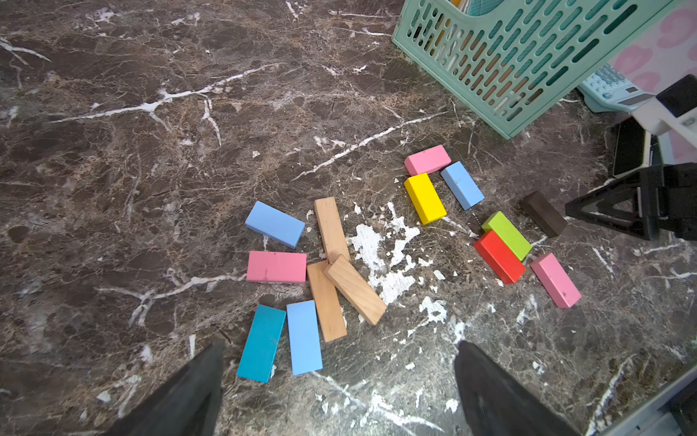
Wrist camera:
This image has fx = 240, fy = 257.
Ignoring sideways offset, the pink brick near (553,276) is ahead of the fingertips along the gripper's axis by 18.6 centimeters.
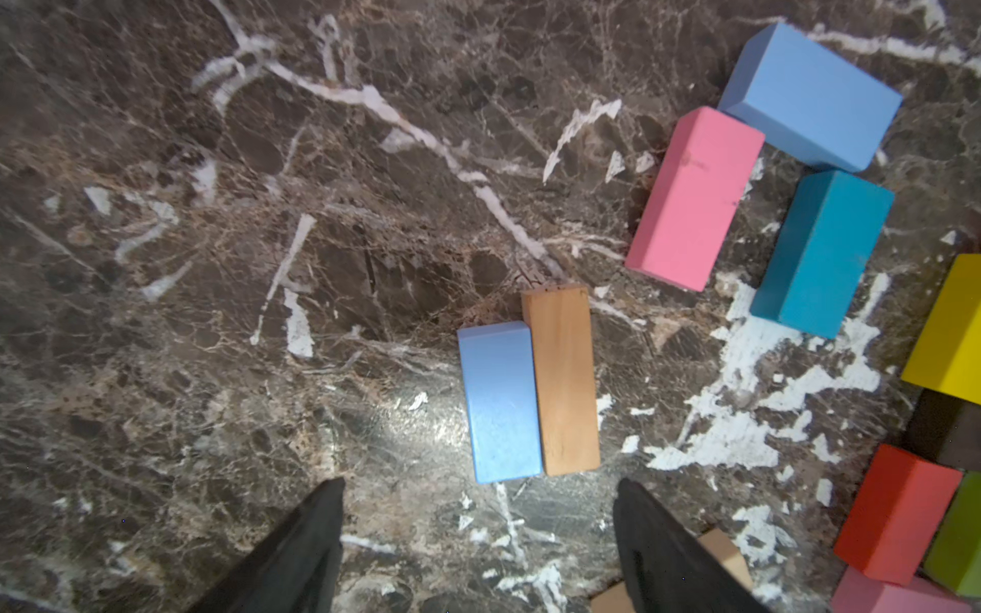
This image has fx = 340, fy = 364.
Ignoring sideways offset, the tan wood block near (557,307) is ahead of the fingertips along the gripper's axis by 5.8 centimeters.
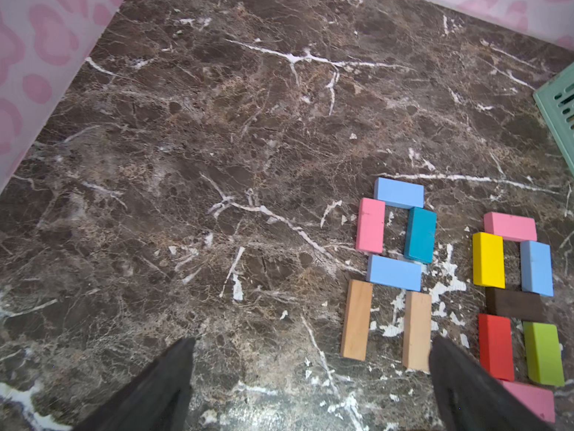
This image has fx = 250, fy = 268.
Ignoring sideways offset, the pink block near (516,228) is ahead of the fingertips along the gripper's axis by 21.3 centimeters.
